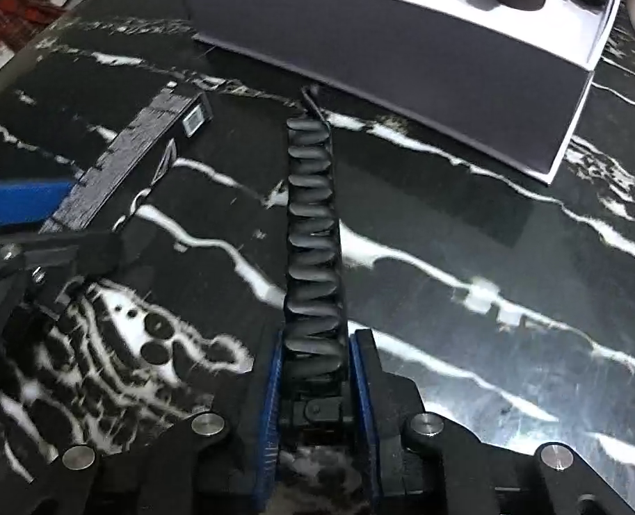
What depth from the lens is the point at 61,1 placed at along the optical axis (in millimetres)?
686

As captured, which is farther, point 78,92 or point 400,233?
point 78,92

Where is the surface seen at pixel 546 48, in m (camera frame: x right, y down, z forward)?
(0.077, -0.069, 0.116)

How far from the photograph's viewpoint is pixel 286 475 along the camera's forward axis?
4.67 inches

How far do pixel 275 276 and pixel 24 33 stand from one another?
2.965 ft

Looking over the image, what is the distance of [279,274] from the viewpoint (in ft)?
0.503

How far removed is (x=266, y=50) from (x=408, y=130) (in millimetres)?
94

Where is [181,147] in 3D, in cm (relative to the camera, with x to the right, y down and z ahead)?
(-6.3, -5.0, 18.6)

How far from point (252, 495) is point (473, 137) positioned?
16.1 centimetres

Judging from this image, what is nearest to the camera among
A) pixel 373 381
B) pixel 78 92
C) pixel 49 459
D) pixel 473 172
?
pixel 373 381

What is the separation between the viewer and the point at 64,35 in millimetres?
288

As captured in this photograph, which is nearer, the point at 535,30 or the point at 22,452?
the point at 22,452

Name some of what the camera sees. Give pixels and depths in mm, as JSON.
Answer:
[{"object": "ridged black hair clip", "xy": [312, 241], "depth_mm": 114}]

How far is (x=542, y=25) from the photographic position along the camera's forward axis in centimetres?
21.3

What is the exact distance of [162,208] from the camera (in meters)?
0.175

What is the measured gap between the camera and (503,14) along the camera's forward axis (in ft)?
0.726

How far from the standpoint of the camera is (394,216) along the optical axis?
160 millimetres
